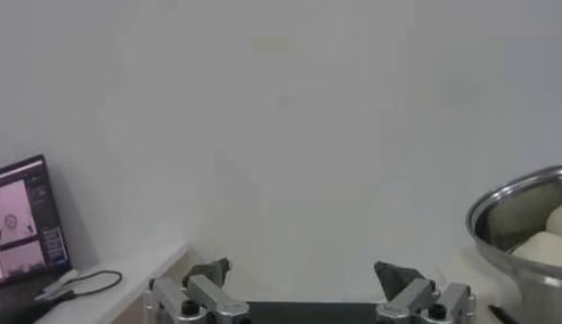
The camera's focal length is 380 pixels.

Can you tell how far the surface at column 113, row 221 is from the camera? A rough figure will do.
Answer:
It's roughly 31 in from the lens.
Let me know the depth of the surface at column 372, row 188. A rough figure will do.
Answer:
The camera is 27 in from the surface at column 372, row 188.
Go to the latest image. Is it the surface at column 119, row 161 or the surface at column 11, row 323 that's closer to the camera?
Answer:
Going with the surface at column 11, row 323.
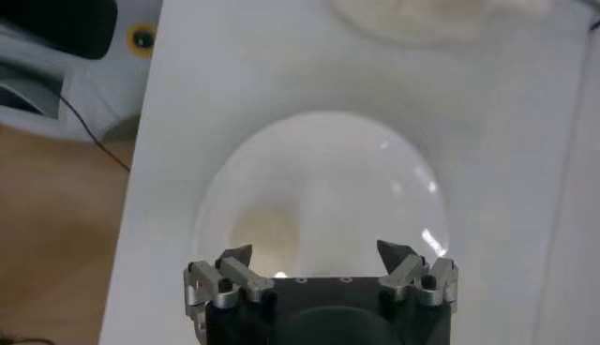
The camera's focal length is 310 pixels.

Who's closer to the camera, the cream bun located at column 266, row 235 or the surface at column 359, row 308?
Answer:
Closer: the surface at column 359, row 308
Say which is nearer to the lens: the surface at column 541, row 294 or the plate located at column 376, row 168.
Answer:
The plate located at column 376, row 168, it seems.
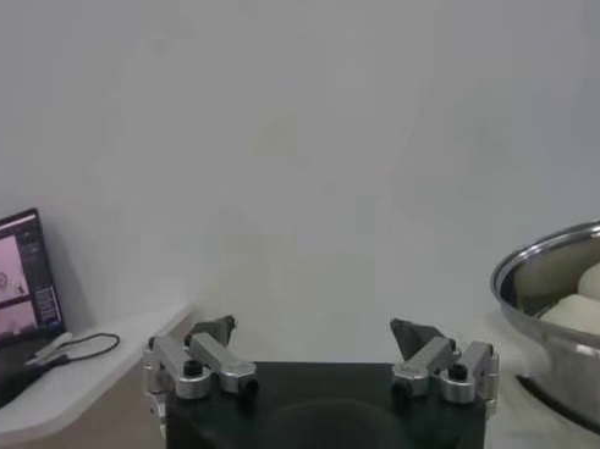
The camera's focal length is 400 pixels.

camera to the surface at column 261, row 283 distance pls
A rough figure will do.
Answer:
The depth is 29 in.
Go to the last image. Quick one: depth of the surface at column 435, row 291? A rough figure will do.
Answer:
Looks like 27 in.
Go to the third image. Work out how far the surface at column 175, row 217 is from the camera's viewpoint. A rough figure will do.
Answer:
Its depth is about 29 in.
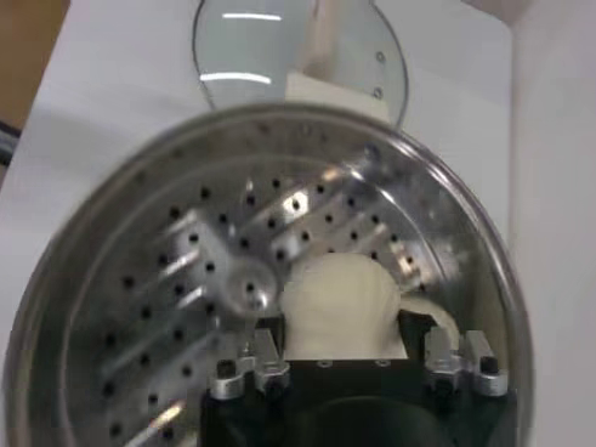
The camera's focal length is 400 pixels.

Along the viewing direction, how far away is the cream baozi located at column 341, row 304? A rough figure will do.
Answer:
About 9 in from the camera.
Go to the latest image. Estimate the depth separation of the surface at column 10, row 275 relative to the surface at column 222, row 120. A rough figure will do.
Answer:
5 in farther.
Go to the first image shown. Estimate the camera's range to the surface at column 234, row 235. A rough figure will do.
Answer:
It's 29 in away.
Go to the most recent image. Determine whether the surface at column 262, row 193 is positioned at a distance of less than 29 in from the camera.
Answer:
Yes.
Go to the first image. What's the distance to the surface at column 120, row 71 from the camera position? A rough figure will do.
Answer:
It's roughly 29 in from the lens.
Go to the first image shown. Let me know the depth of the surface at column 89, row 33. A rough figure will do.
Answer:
Maybe 29 in.
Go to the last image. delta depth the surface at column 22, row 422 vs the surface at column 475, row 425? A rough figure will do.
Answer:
Looks like 2 in.
